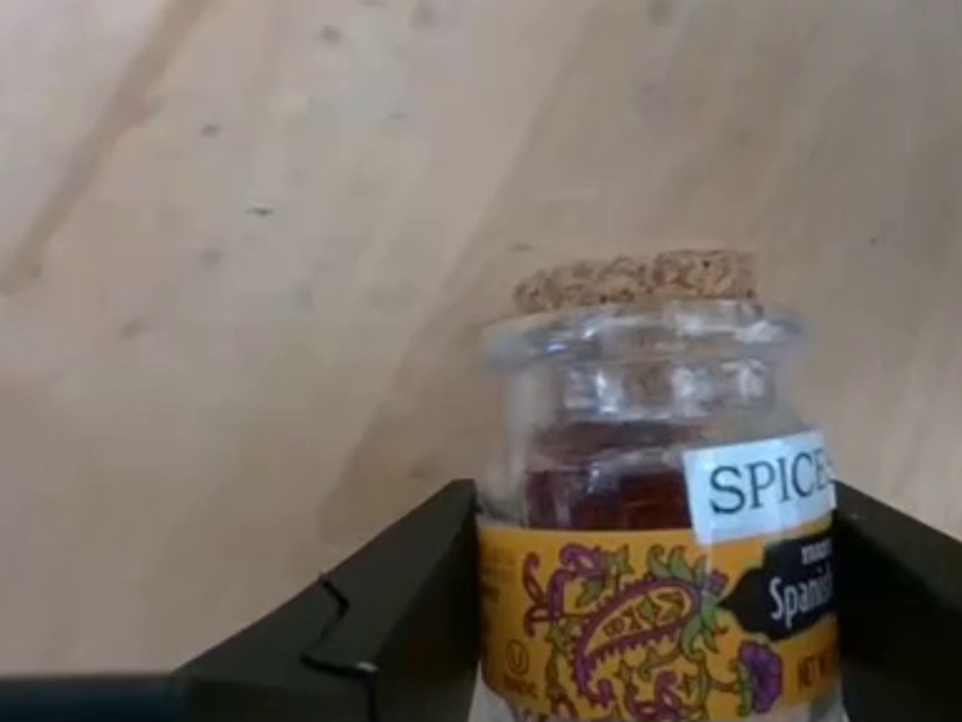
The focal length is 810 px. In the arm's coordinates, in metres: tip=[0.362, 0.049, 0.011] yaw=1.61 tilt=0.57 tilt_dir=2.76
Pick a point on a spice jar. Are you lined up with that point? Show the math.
Spice jar: at (657, 485)
Where the gripper would land: (644, 509)
Error right in the image ≈ -0.009 m
Error up in the image ≈ 0.002 m
Image right, in the arm's axes = (cos(yaw), sin(yaw)) = (cos(1.61), sin(1.61)) = (-0.039, 0.999)
Image up, in the arm's axes = (-sin(yaw), cos(yaw)) = (-0.999, -0.039)
Move = error right × image right + error up × image up = -0.009 × (-0.039, 0.999) + 0.002 × (-0.999, -0.039) = (-0.002, -0.009) m
Goal = tip + move = (0.362, 0.049) + (-0.002, -0.009) = (0.360, 0.040) m
Distance to move = √((-0.002)² + (-0.009)²) = 0.009 m
Lined up (within 0.02 m)? 0.009 < 0.02, so yes
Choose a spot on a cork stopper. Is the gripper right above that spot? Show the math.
Cork stopper: at (579, 284)
Where the gripper would land: (644, 509)
Error right in the image ≈ -0.014 m
Error up in the image ≈ 0.026 m
Image right, in the arm's axes = (cos(yaw), sin(yaw)) = (cos(1.61), sin(1.61)) = (-0.039, 0.999)
Image up, in the arm's axes = (-sin(yaw), cos(yaw)) = (-0.999, -0.039)
Move = error right × image right + error up × image up = -0.014 × (-0.039, 0.999) + 0.026 × (-0.999, -0.039) = (-0.025, -0.015) m
Goal = tip + move = (0.362, 0.049) + (-0.025, -0.015) = (0.337, 0.034) m
Distance to move = √((-0.025)² + (-0.015)²) = 0.029 m
Lined up (within 0.02 m)? 0.029 ≥ 0.02, so no
